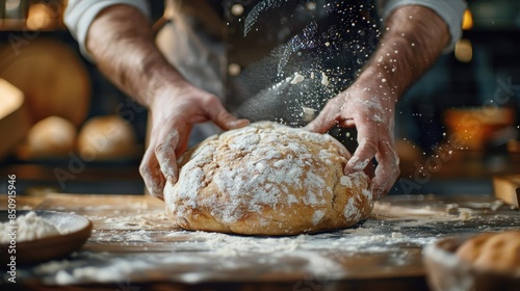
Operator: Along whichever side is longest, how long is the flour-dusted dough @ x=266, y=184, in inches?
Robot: 10.6 inches
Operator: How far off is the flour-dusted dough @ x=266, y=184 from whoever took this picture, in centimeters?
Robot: 114.0 centimeters
